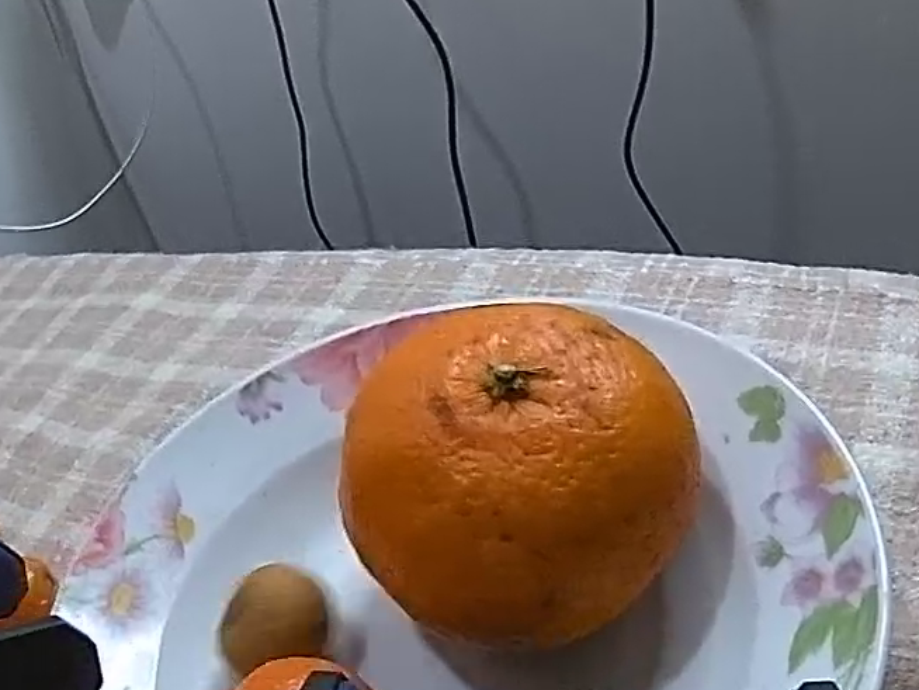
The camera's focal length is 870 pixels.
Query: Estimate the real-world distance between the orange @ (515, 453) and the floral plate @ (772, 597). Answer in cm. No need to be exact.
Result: 6 centimetres.
